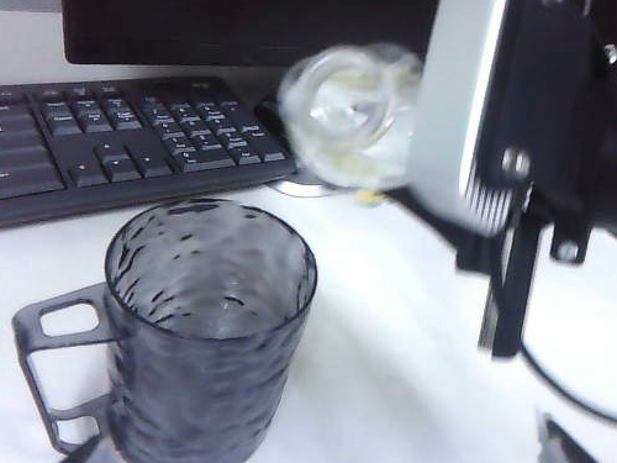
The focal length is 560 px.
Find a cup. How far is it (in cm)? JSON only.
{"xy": [201, 305], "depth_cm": 21.9}
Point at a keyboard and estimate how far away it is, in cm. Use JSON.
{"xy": [69, 148], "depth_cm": 34.7}
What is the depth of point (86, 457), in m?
0.086
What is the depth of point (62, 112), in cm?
37.1
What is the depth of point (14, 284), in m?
0.285
